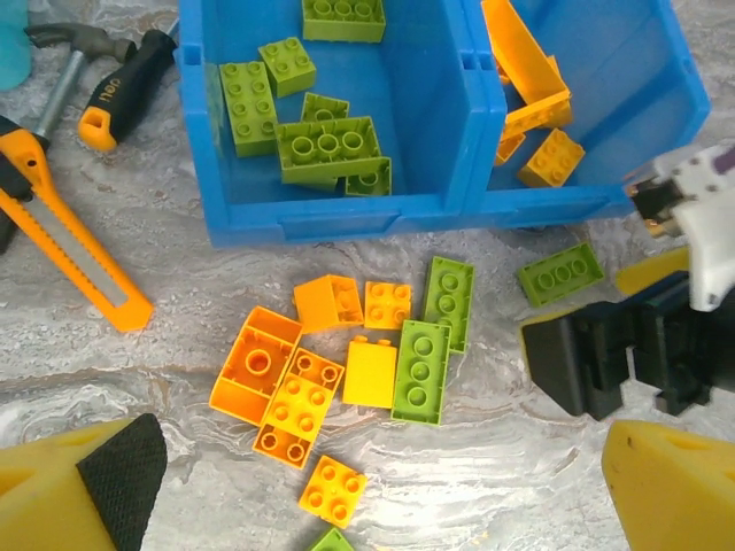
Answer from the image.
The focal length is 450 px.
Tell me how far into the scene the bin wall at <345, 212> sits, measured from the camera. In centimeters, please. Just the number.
26.7
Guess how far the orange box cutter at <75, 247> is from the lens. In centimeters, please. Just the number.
27.0
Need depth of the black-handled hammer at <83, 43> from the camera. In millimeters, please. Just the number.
306
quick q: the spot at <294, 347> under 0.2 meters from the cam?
nope
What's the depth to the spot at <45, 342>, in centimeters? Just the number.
26.5
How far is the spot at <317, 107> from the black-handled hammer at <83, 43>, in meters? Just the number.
0.165
